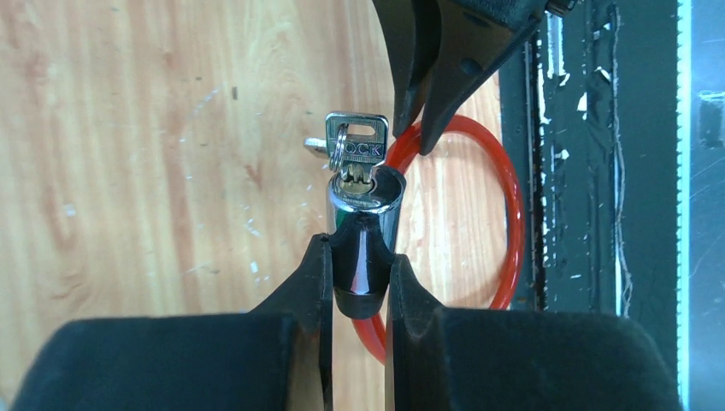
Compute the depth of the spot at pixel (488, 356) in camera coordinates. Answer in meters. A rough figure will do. approximately 0.03 m
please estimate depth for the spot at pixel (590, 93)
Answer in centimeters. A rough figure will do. approximately 30 cm
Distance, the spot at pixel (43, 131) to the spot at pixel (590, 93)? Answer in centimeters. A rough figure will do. approximately 44 cm
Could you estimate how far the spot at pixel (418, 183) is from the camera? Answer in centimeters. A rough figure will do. approximately 30 cm
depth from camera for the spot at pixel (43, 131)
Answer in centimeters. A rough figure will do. approximately 28 cm
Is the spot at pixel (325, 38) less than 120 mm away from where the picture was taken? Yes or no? no
